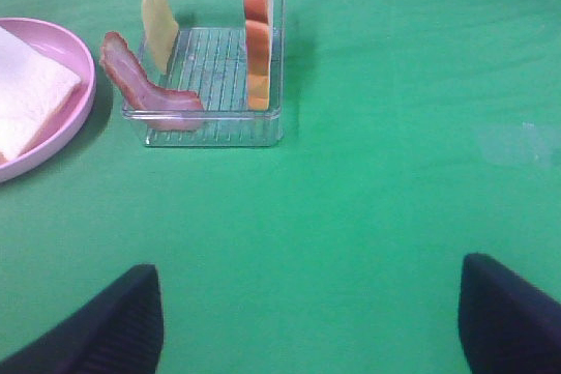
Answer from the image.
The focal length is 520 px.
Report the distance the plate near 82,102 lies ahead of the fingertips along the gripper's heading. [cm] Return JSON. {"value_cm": 34.9}
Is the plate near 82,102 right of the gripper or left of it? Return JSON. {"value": "left"}
